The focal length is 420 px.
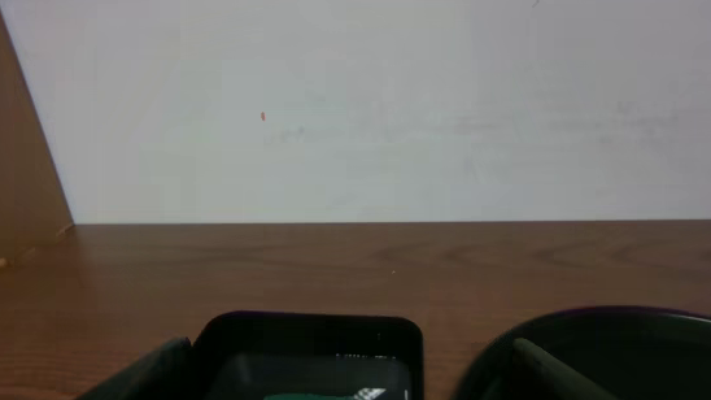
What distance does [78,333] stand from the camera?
17.19 inches

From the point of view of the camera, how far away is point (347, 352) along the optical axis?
1.246 ft

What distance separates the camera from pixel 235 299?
48.3cm

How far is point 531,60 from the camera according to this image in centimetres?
54.4

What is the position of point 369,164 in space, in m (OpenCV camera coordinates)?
(0.020, -0.052, 0.621)

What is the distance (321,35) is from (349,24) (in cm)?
4.1

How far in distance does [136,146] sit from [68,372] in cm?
37.5

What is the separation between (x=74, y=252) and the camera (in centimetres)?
62.0

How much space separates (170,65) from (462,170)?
0.45 meters

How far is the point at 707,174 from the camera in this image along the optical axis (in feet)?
1.88

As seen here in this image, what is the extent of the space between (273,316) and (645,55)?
21.33 inches

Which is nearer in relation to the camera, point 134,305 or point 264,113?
point 134,305

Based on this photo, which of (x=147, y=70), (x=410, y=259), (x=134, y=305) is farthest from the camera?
(x=147, y=70)

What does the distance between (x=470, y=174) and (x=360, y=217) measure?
0.579ft

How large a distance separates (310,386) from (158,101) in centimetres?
48.1

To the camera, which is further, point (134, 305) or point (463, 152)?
point (463, 152)

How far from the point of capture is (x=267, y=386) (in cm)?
35.3

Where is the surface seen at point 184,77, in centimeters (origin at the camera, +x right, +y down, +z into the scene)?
(-24.6, -17.7, 60.6)

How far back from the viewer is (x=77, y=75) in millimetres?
625

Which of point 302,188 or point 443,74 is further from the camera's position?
point 302,188

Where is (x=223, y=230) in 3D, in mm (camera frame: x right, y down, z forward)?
(-209, 48, 664)

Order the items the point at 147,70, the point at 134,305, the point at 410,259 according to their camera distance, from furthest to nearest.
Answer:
the point at 147,70, the point at 410,259, the point at 134,305

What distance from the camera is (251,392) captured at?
1.135 feet
